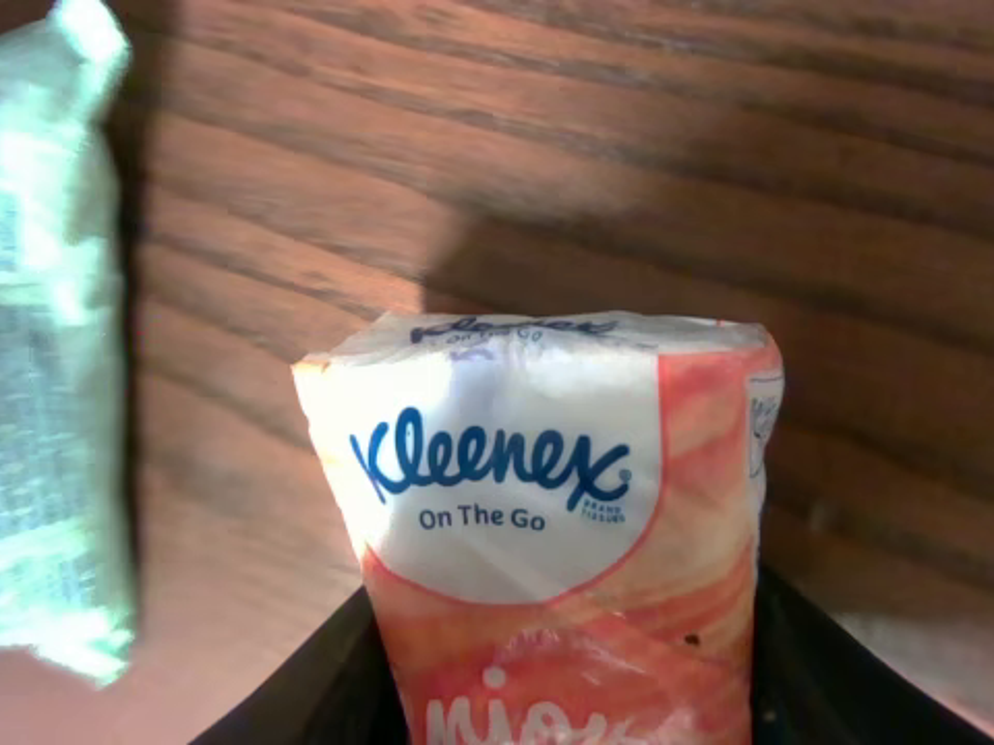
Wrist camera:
Operator question: how far should I jog the arm left/right and up/down to center on the packet seen at (543, 443)? -> 0.001 m left, 0.035 m up.
